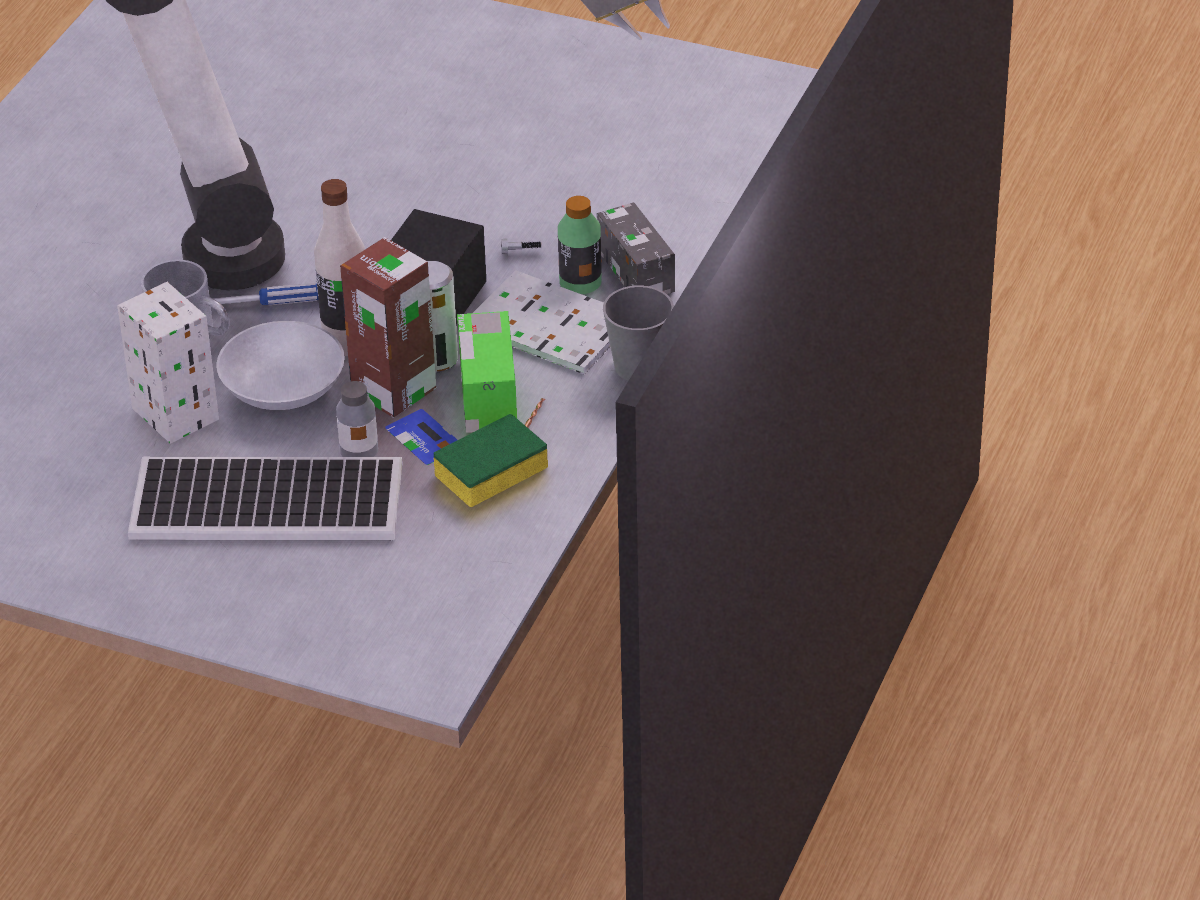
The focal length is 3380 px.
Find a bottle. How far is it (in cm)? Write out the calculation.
Pixel: (356, 422)
Edges: (353, 381), (359, 456)
Span in pixels = √((359 - 353)² + (456 - 381)²) = 75 px
Physical span ≈ 9.0 cm
Distance from the camera = focal length · physical span / span in pixels = 3380 · 9.0 / 75 = 405.6 cm
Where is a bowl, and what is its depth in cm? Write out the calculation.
Pixel: (280, 364)
Edges: (217, 365), (342, 365)
Span in pixels = 342 - 217 = 125 px
Physical span ≈ 14.8 cm
Distance from the camera = focal length · physical span / span in pixels = 3380 · 14.8 / 125 = 400.2 cm
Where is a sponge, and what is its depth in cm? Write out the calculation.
Pixel: (490, 460)
Edges: (444, 483), (537, 436)
Span in pixels = √((537 - 444)² + (483 - 436)²) = 104 px
Physical span ≈ 12.2 cm
Distance from the camera = focal length · physical span / span in pixels = 3380 · 12.2 / 104 = 396.5 cm
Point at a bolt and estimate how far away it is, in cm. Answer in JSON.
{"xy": [517, 245], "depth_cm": 419.6}
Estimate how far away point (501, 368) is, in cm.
392.0
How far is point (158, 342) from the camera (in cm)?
384.6
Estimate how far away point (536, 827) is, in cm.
436.9
